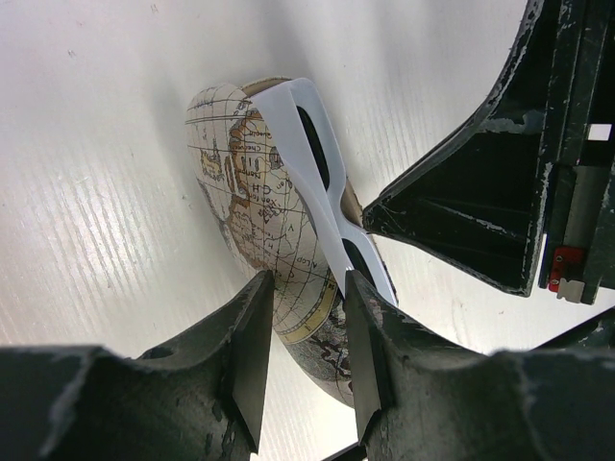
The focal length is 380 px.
Operator: In this picture, how far from the camera is the spot at 321,380?
a) 24.9 cm
b) 39.9 cm
c) 15.6 cm
Robot: c
Operator: From where this photo was taken, how far away is the spot at 443,190?
a) 14.9 cm
b) 7.7 cm
Robot: a
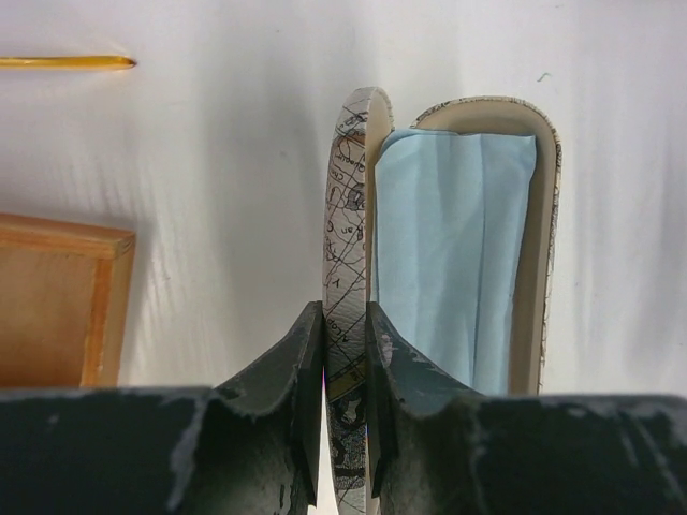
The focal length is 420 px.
Operator: In this picture, how far from the camera is the light blue cloth at 451,247?
a) 8.3 cm
b) 32.2 cm
c) 16.4 cm
Robot: c
Operator: From where this photo was taken, how far away is the lid at 346,215?
a) 11.5 cm
b) 6.5 cm
Robot: a
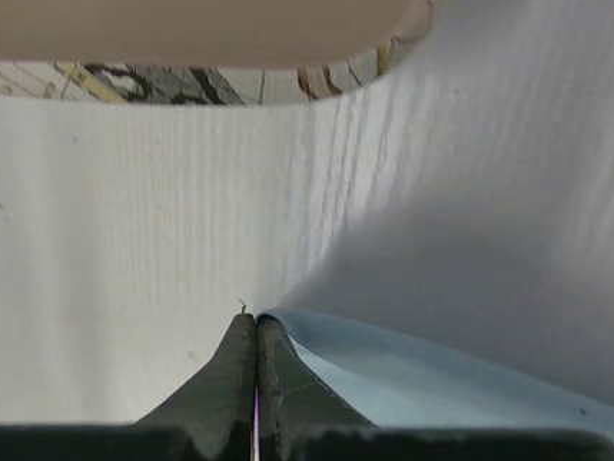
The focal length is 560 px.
Operator: In this picture, how far from the camera is the light blue cloth at 494,388?
a) 45.1 cm
b) 9.5 cm
c) 26.9 cm
d) 16.0 cm
Robot: d
Operator: From where this photo was taken, how far away is the spot at 133,98?
a) 12.4 cm
b) 26.7 cm
Robot: a
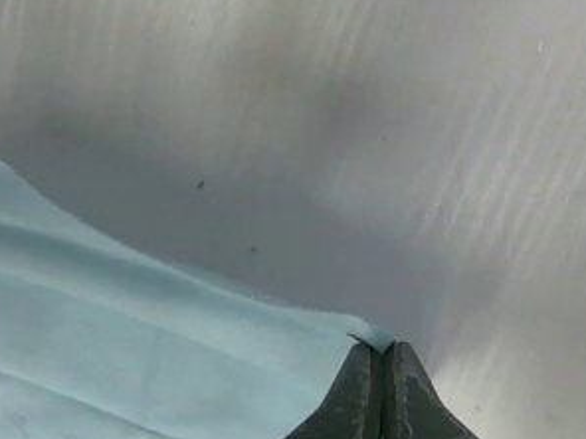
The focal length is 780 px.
Operator: In this picture, how far from the camera is the cloth at 99,347?
a) 96.4 cm
b) 45.1 cm
c) 21.1 cm
d) 206.3 cm
Robot: c
Operator: From where this photo was taken, how far away is the spot at 507,95?
a) 32.8 cm
b) 46.0 cm
c) 16.6 cm
d) 23.3 cm
Robot: c
